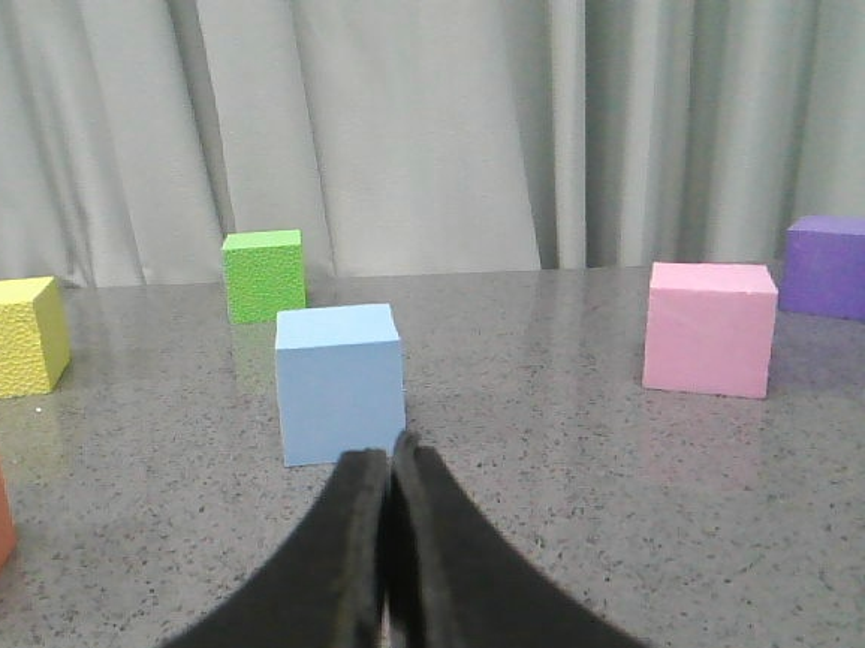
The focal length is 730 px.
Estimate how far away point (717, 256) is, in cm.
70.2
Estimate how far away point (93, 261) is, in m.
0.716
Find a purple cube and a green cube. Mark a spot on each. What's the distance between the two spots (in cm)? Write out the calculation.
Purple cube: at (823, 280), depth ≈ 51.9 cm
Green cube: at (261, 261), depth ≈ 56.3 cm
Gap in the image plane ≈ 40.3 cm
Depth gap = 56.3 − 51.9 = 4.4 cm
Total distance = √(gap in the image plane² + depth gap²) = √(40.3² + 4.4²) = 40.5 cm
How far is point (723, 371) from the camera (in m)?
0.402
